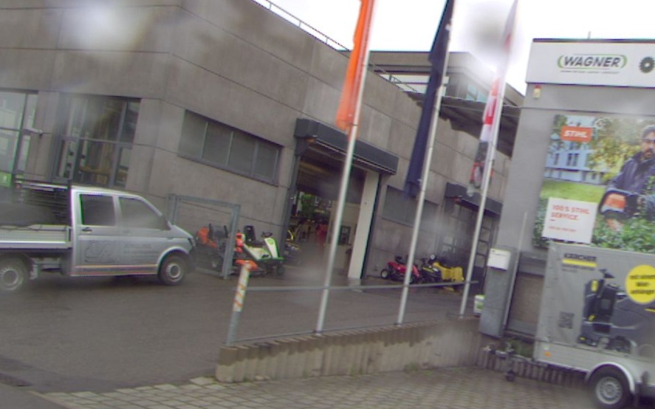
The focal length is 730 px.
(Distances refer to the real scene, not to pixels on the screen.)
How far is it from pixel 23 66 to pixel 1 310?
44.4 ft

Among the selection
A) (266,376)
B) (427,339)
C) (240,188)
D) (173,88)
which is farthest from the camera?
(240,188)

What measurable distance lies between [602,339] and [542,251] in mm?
3399

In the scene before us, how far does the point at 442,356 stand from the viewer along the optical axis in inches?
499

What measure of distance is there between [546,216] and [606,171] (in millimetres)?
1401

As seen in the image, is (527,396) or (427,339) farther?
(427,339)

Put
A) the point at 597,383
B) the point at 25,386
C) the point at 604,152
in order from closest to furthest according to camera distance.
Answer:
the point at 25,386 < the point at 597,383 < the point at 604,152

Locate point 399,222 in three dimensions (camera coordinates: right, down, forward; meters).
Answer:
(2.87, 0.67, 29.11)

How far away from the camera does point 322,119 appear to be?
25.0 metres

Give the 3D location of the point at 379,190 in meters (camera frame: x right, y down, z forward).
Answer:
(2.00, -0.49, 27.50)

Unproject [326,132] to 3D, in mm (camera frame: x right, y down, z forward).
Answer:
(47, -2159, 24066)

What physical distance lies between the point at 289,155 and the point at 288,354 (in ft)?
48.4

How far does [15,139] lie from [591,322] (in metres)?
23.1

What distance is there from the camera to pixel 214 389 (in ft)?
28.7

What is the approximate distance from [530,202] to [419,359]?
159 inches

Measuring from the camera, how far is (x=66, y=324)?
1189cm

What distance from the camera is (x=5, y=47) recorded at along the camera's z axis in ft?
84.3

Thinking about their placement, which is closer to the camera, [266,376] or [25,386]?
[25,386]

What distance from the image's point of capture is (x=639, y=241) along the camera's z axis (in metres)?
12.3

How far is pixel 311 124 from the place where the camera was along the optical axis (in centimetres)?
2386

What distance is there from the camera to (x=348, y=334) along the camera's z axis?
1071 cm

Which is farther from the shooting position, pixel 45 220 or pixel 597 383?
pixel 45 220

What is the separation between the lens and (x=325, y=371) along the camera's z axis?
1028 cm
